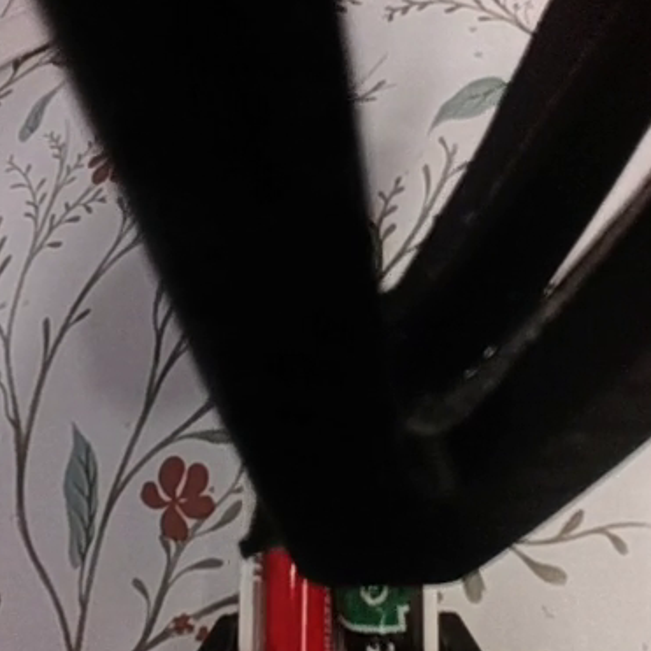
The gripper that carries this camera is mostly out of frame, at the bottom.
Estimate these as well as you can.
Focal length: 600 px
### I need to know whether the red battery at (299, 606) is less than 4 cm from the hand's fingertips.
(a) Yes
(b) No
a

